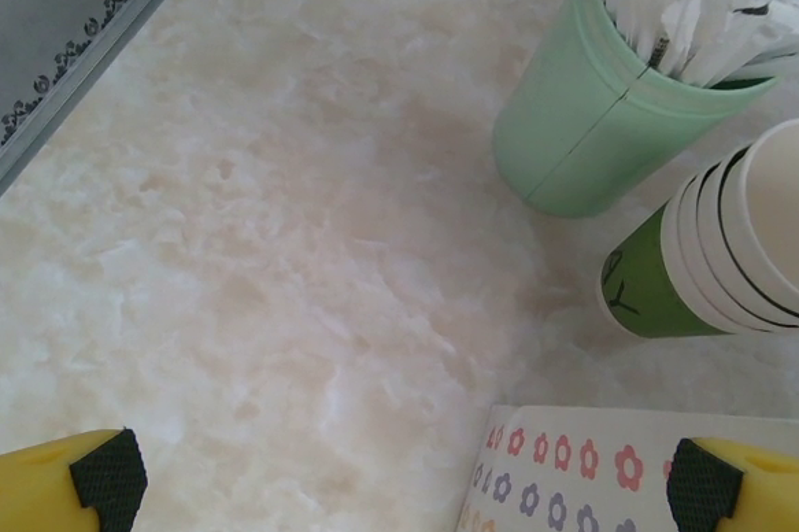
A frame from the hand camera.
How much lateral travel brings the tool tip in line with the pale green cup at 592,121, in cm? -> Right: 9.4 cm.
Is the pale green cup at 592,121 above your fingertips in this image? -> Yes.
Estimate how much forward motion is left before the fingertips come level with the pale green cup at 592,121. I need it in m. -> 0.207 m.
